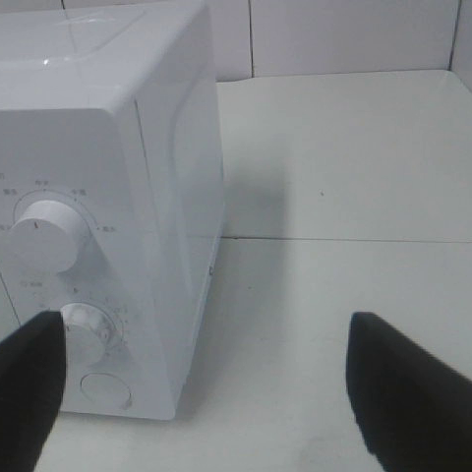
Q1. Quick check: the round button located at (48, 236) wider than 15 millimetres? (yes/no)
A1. Yes.

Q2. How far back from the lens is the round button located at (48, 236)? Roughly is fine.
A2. 254 millimetres.

